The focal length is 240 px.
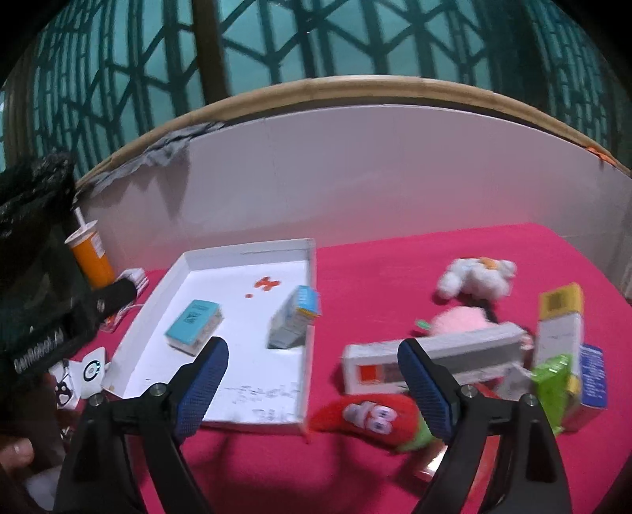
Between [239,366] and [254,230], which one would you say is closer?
[239,366]

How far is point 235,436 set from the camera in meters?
0.190

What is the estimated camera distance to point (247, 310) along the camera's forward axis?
33.4cm

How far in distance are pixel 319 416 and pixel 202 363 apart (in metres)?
0.145

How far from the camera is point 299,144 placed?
354 mm

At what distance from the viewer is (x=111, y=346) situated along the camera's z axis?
0.294 metres

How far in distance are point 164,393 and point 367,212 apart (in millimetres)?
414

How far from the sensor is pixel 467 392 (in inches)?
2.59

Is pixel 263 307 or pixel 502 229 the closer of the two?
pixel 263 307

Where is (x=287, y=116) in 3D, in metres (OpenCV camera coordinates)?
(-0.039, -0.250, 0.327)

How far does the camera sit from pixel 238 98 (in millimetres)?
325

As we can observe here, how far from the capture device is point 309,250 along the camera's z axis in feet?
1.333

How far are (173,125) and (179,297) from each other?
318mm

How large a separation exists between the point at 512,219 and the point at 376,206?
357 mm

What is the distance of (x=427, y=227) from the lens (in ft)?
1.427

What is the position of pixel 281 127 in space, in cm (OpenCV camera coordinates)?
(-4.9, -23.5, 33.7)

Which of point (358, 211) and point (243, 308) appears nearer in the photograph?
point (243, 308)

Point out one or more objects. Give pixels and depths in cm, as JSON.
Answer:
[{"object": "long white box", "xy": [474, 355], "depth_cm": 16.7}, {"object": "white tray", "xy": [221, 411], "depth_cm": 20.9}, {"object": "blue-topped box", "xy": [294, 322], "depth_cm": 24.4}, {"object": "pink worktop", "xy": [395, 276], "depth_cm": 35.2}, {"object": "teal box", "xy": [194, 325], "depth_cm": 27.4}]
